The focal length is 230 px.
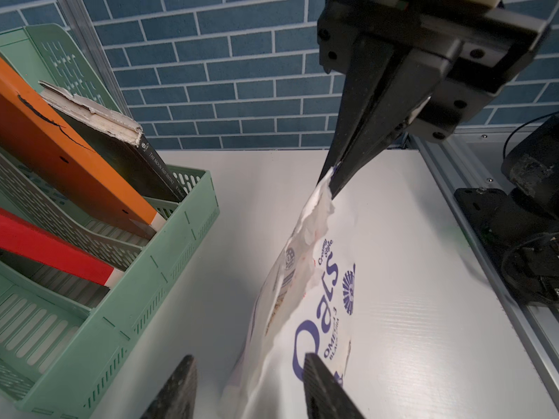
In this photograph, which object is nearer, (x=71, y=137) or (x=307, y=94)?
(x=71, y=137)

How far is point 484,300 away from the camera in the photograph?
325mm

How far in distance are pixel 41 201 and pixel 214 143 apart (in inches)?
16.92

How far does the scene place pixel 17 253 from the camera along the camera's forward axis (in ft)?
0.489

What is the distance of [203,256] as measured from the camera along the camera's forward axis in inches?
14.14

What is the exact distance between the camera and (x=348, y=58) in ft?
0.486

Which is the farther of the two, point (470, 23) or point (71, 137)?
point (71, 137)

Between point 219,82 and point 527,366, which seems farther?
point 219,82

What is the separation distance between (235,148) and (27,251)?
1.752 ft

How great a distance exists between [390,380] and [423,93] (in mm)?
263

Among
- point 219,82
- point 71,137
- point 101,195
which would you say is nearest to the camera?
point 71,137

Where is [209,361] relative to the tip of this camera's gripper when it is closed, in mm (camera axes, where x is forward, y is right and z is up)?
(167, -71, -111)

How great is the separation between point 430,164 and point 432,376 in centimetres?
38.8

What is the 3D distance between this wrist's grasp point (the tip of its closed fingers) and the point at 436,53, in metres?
0.147

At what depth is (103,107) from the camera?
232mm

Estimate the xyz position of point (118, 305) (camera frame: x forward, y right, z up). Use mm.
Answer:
(229, -175, -98)

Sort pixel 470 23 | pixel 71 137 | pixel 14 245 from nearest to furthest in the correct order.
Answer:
1. pixel 470 23
2. pixel 14 245
3. pixel 71 137

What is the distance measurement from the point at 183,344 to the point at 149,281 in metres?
0.084

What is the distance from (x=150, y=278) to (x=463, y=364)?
366 millimetres

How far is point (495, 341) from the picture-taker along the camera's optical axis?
0.290 meters

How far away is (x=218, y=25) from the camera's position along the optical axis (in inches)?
18.90

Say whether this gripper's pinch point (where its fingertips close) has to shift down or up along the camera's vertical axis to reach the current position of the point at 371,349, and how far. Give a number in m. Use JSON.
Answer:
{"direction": "down", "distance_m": 0.095}

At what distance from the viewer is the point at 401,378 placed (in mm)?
258

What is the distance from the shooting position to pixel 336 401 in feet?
0.226

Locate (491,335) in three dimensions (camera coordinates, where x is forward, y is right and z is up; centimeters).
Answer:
(29.5, 24.0, -13.7)

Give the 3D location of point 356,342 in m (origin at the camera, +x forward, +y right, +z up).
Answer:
(0.281, 0.088, -0.147)

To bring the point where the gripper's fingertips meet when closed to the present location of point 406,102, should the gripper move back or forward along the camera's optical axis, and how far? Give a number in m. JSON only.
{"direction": "forward", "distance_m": 0.033}
